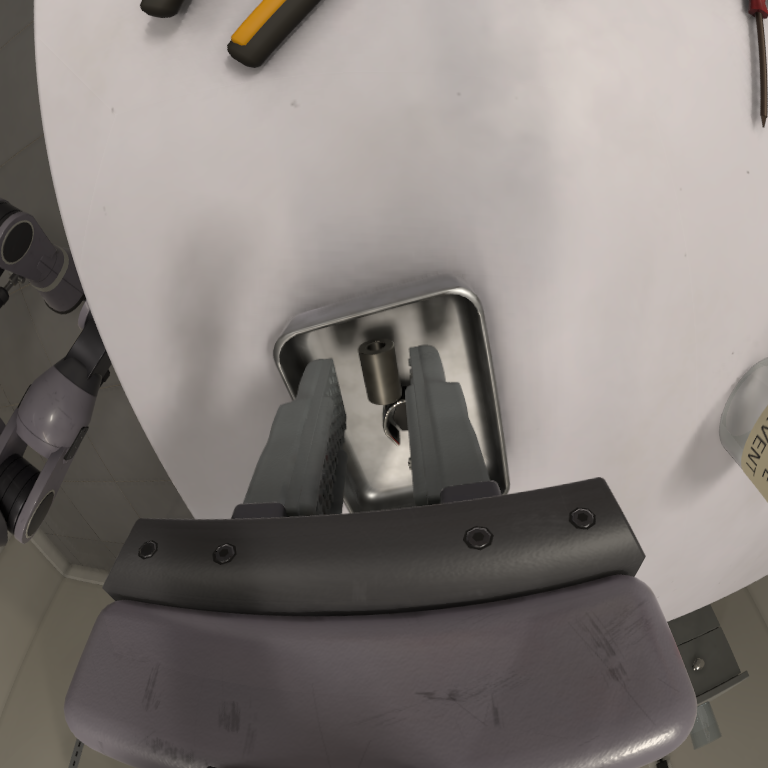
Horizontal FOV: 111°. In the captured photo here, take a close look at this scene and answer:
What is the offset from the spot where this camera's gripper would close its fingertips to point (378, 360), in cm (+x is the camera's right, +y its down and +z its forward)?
(0.1, -1.0, 0.8)

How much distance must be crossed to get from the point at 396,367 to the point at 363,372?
0.014 metres

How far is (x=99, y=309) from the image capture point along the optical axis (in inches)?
6.59

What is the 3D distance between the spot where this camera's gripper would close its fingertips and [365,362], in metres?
0.015

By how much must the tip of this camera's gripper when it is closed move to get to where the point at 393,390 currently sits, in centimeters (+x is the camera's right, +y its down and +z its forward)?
(0.7, 0.3, 1.8)

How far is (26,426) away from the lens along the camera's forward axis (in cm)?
41.5

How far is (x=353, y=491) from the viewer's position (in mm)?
210

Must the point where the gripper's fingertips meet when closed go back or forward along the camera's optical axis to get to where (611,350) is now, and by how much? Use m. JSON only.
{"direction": "forward", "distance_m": 0.026}

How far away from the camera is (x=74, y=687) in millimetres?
36

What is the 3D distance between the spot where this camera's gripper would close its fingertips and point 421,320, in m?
0.037

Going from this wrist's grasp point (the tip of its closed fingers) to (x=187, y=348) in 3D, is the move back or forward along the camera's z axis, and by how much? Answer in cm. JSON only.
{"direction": "forward", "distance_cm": 2.6}

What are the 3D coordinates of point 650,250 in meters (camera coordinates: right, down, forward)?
(0.126, -0.063, 0.152)

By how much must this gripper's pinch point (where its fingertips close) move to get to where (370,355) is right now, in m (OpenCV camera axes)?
(-0.002, -0.011, 0.008)

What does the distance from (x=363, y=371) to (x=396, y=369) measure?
14mm

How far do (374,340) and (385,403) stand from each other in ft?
0.091

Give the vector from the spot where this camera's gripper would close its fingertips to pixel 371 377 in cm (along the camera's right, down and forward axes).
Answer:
(-0.2, -0.3, 1.3)

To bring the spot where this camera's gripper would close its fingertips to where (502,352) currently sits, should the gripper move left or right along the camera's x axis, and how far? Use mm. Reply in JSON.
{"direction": "right", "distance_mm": 59}

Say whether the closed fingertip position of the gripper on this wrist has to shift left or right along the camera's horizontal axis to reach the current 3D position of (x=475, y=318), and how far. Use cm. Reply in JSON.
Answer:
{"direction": "right", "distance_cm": 3.9}

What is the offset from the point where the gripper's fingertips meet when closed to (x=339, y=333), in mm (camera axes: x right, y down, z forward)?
(-17, -22, 20)

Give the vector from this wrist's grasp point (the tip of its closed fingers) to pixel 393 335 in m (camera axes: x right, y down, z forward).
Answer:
(0.007, -0.021, 0.020)
